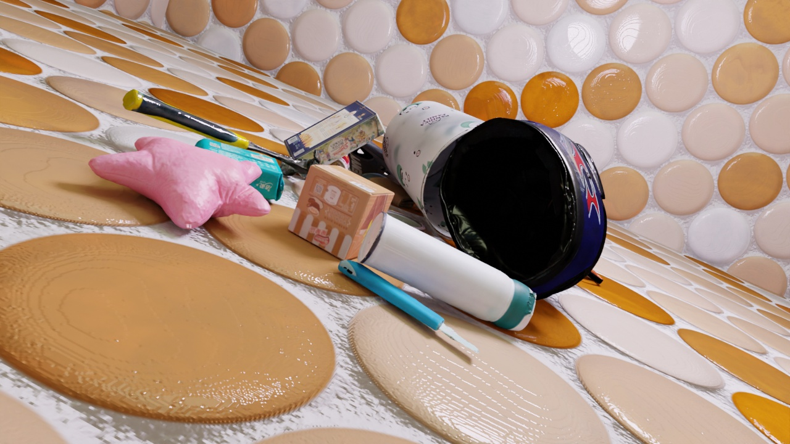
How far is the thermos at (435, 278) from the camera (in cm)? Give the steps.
Edge pixels: (366, 232), (533, 312)
Real size parallel to the image plane ≈ 22.6 cm
Apparent size = sqrt((533 - 366)^2 + (312 - 232)^2) = 185 px
Focal length ≈ 570 px
Distance from the camera = focal length * real size / apparent size = 570 * 22.6 / 185 = 69.6 cm
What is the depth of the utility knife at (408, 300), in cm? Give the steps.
Edge pixels: (341, 261), (478, 350)
Real size parallel to the image plane ≈ 18.1 cm
Apparent size = sqrt((478 - 341)^2 + (350 - 261)^2) = 163 px
Distance from the camera = focal length * real size / apparent size = 570 * 18.1 / 163 = 63.3 cm
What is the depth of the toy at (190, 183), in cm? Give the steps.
Edge pixels: (90, 159), (270, 210)
Real size parallel to the image plane ≈ 21.2 cm
Apparent size = sqrt((270 - 90)^2 + (210 - 159)^2) = 187 px
Distance from the camera = focal length * real size / apparent size = 570 * 21.2 / 187 = 64.6 cm
